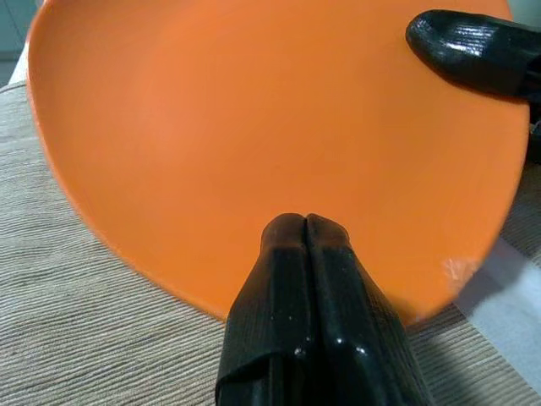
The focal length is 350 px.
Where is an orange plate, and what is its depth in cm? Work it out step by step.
Pixel: (196, 120)
Endpoints: (49, 159), (522, 159)
Apparent size = 522 − 49 = 473 px
Physical size ≈ 20.3 cm
Distance from the camera = focal length × physical size / apparent size = 350 × 20.3 / 473 = 15.0 cm
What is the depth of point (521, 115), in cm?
15.5
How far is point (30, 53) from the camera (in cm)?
16.0
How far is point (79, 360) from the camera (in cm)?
10.1
